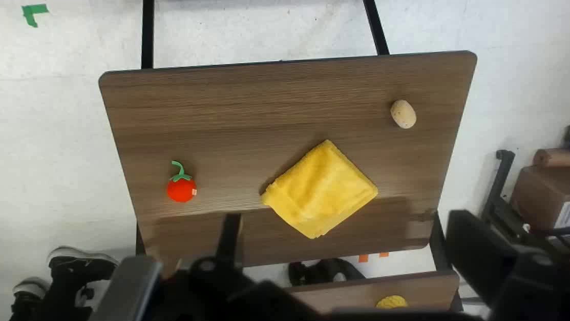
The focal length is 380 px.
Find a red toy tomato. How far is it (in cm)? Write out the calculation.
Position in the image: (181, 189)
Opposite edges: (181, 163), (181, 202)
Size in pixels = 202 - 163 = 39 px
Actual size ≈ 7.1 cm
Depth = focal length * actual size / size in pixels = 380 * 7.1 / 39 = 69.2 cm
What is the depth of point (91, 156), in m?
1.39
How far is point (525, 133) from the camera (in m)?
1.54
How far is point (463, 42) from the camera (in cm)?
131.1
